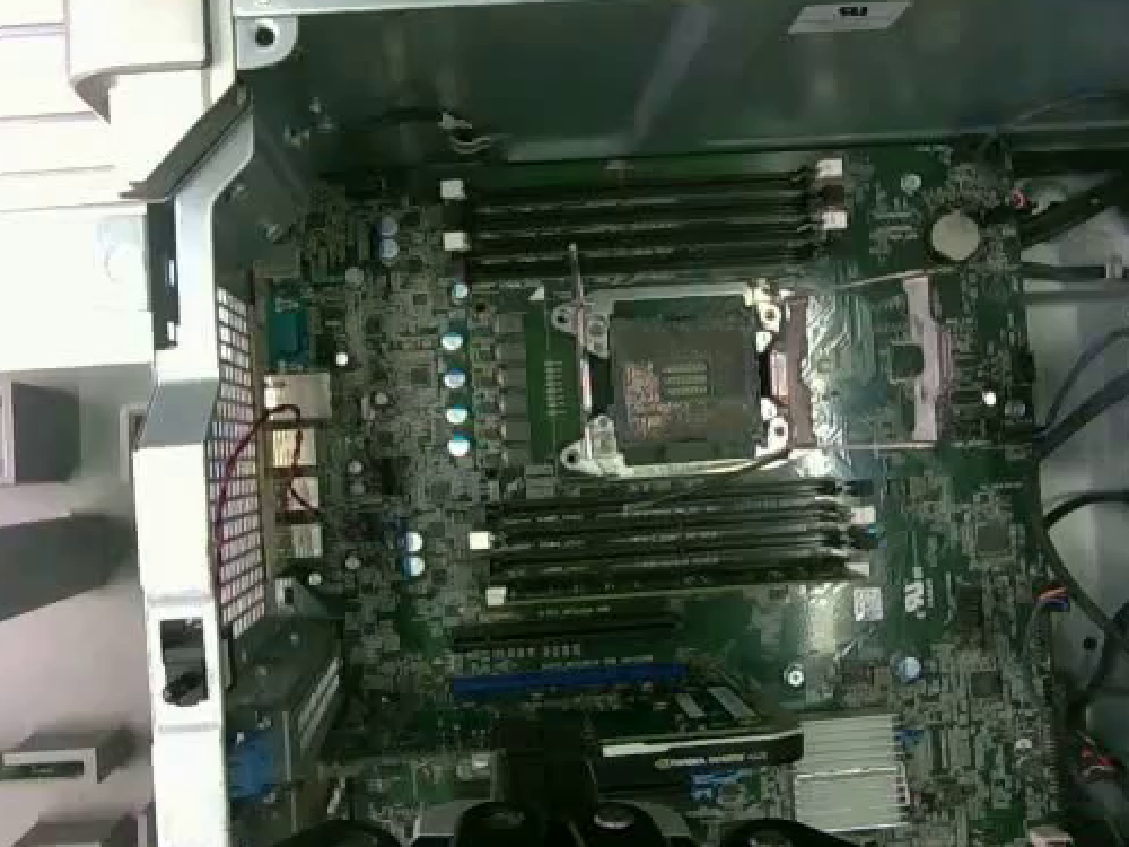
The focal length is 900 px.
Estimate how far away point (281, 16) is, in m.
0.211
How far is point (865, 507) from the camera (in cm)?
34.1
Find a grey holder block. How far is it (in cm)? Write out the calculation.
Location: (34, 421)
Endpoints: (5, 387), (5, 484)
Size in the image = 484 - 387 = 97 px
Physical size: about 3.6 cm
Depth = focal length * physical size / size in the image = 900 * 3.6 / 97 = 33.4 cm
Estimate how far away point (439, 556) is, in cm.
35.4
